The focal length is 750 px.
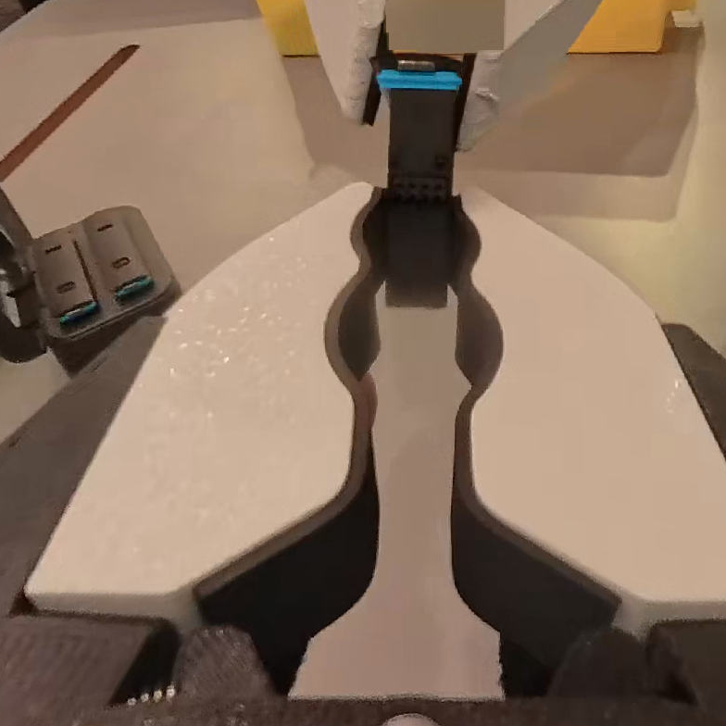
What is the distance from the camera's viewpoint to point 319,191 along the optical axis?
0.39 m

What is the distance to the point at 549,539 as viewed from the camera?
7.0 centimetres

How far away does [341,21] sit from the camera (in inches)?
5.10

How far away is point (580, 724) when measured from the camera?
55 millimetres

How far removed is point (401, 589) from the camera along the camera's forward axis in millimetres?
231

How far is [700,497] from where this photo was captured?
0.239 feet
